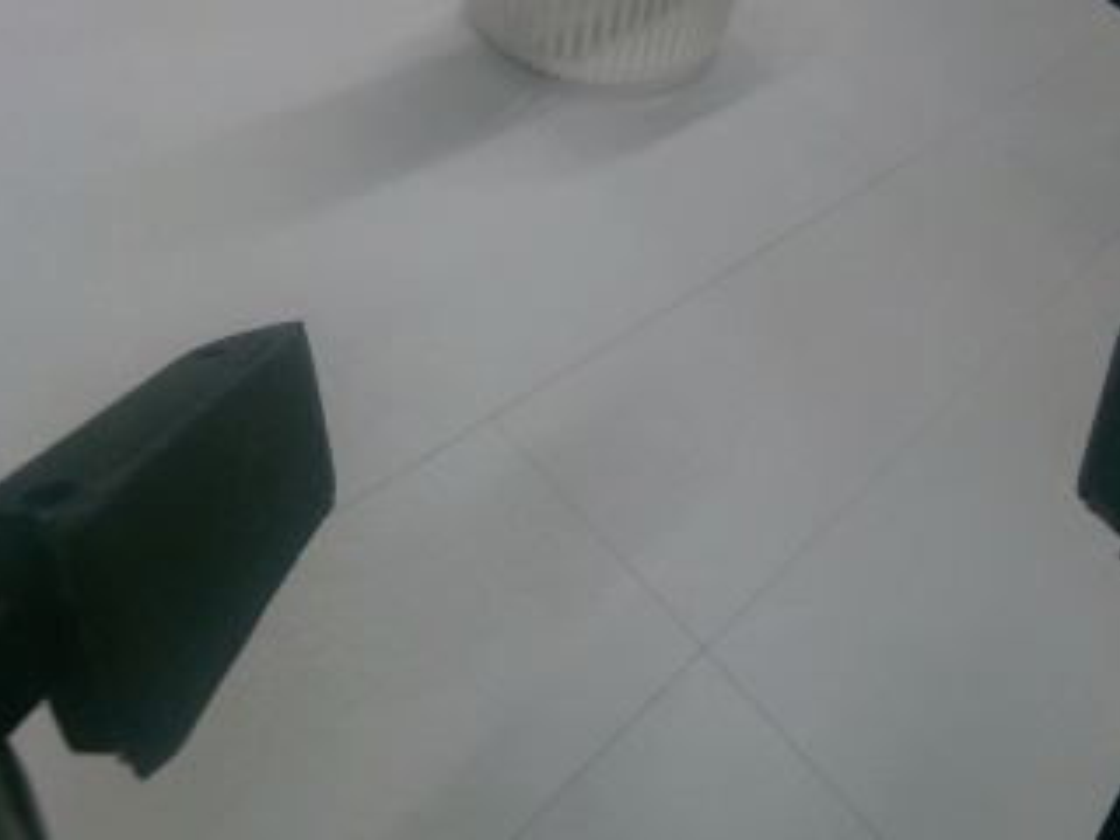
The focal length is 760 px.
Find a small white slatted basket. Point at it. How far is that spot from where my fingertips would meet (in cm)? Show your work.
Where the fingertips would meet: pixel (691, 387), depth ≈ 10.8 cm
Small white slatted basket: pixel (610, 43), depth ≈ 31.0 cm
Ahead = object depth - fingertip depth = 31.0 - 10.8 = 20.2 cm
Right of the fingertips ≈ -2.4 cm
Down from the fingertips ≈ -15.0 cm
Total distance = sqrt(ahead^2 + right^2 + down^2) = sqrt(20.2^2 + (-2.4)^2 + (-15.0)^2) = 25.3 cm
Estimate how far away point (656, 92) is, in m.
0.341
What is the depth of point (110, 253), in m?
0.232
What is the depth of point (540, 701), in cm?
19.0
